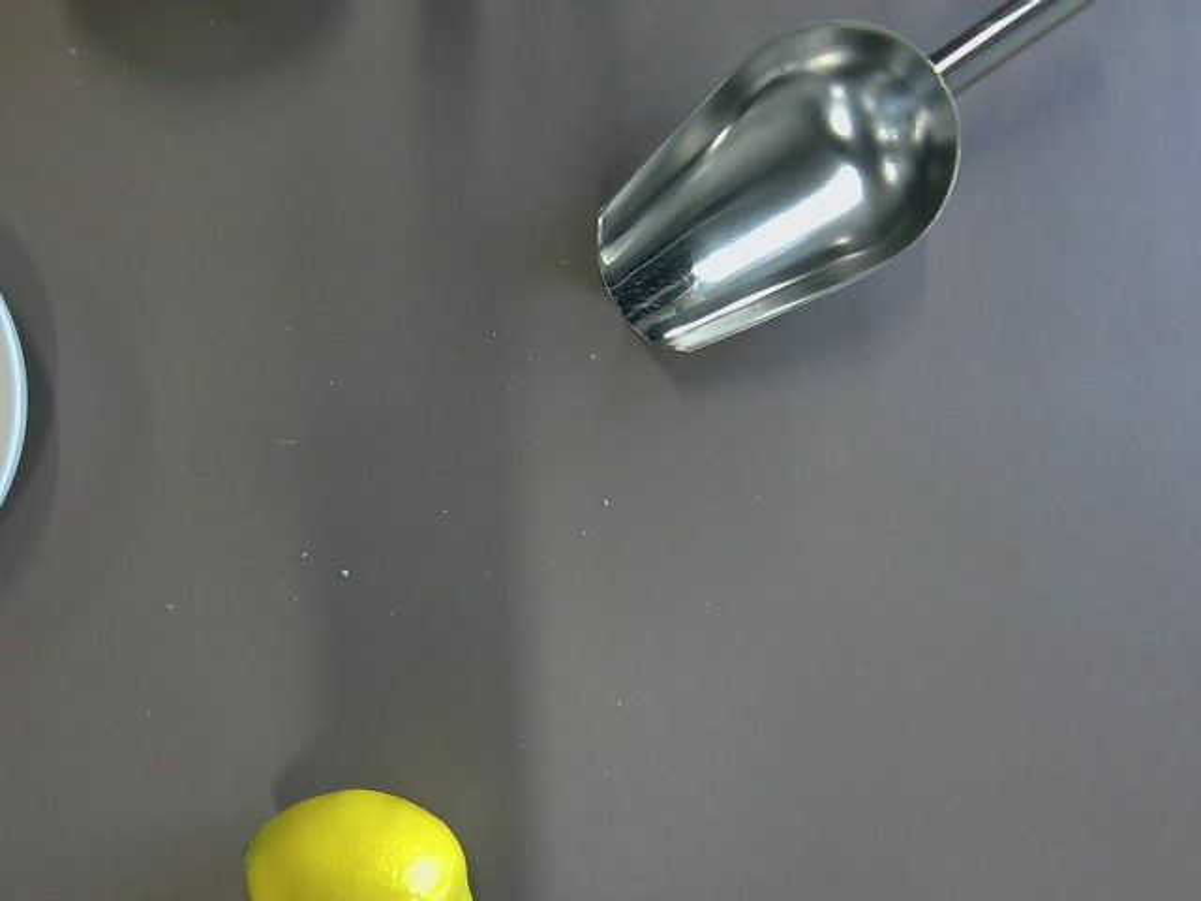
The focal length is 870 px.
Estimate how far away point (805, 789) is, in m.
0.371
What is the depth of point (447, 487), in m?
0.378
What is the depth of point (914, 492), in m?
0.369
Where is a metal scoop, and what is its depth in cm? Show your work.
Position in the image: (789, 177)
Edges: (751, 55), (925, 229)
Span in pixels = sqrt((925 - 751)**2 + (229 - 55)**2) = 246 px
Actual span ~ 9.5 cm
Depth = focal length * actual span / span in pixels = 870 * 9.5 / 246 = 33.6 cm
